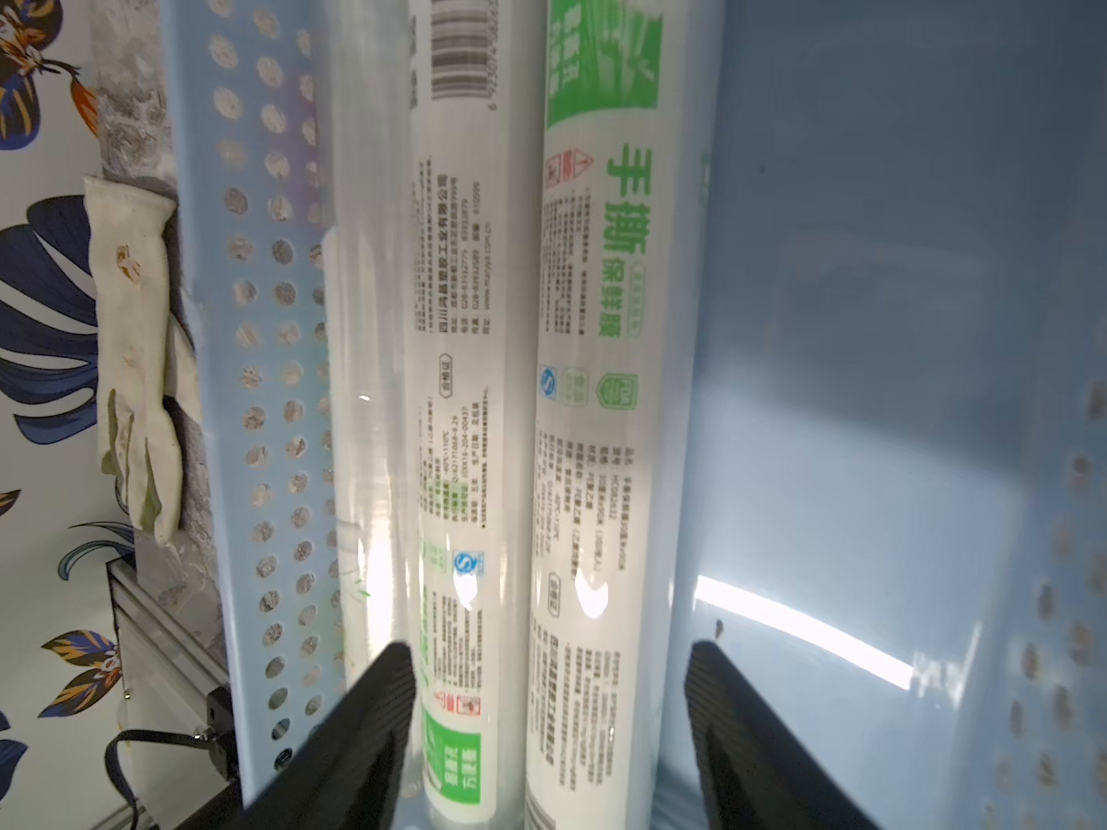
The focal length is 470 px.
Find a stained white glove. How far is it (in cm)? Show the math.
Pixel: (143, 341)
Edges: (136, 188), (154, 532)
Size in pixels = sqrt((154 - 136)^2 + (532 - 188)^2) = 344 px
Actual size ≈ 24.4 cm
Distance from the camera = focal length * actual size / size in pixels = 470 * 24.4 / 344 = 33.3 cm
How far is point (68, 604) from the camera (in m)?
0.44
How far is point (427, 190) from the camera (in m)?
0.14
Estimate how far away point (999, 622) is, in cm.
12.9
